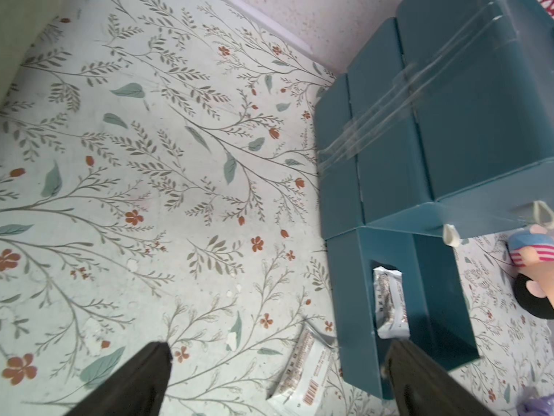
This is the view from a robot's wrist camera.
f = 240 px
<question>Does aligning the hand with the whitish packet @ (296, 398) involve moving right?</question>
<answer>Yes.</answer>
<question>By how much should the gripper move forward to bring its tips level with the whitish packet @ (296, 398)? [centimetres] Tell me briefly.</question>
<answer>The whitish packet @ (296, 398) is 7.8 cm ahead.</answer>
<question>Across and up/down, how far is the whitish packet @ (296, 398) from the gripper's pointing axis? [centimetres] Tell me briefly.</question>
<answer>It's 1.1 cm to the right and 17.4 cm down.</answer>
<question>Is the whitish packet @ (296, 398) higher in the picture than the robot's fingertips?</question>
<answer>No.</answer>
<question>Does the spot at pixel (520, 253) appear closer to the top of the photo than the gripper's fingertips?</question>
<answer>Yes.</answer>
